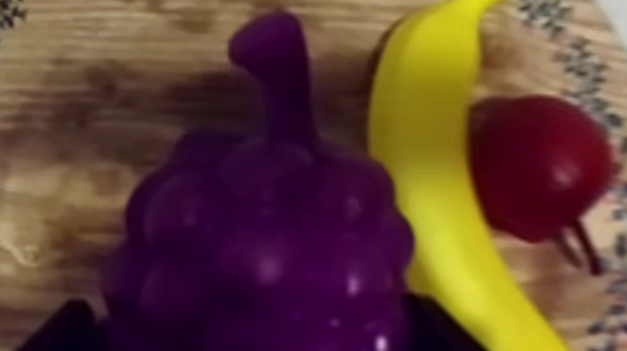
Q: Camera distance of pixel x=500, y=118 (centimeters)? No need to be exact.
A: Approximately 19 cm.
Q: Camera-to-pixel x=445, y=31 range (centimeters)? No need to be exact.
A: Approximately 20 cm.
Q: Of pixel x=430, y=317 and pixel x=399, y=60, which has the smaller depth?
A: Pixel x=430, y=317.
